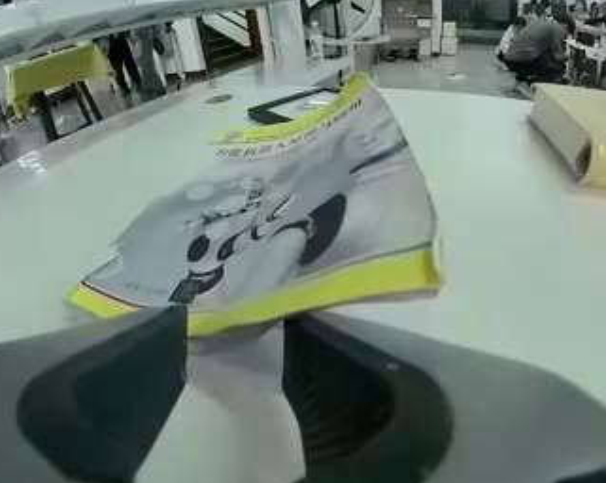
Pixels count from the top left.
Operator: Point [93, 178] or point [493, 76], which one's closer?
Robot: point [93, 178]
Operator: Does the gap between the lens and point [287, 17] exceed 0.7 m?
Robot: yes
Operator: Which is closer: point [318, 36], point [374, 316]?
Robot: point [374, 316]
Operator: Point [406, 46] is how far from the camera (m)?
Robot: 4.00 m
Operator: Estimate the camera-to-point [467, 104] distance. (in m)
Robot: 0.35 m
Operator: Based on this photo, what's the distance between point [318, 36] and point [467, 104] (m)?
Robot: 1.22 m
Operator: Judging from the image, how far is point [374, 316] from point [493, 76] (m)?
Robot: 4.32 m
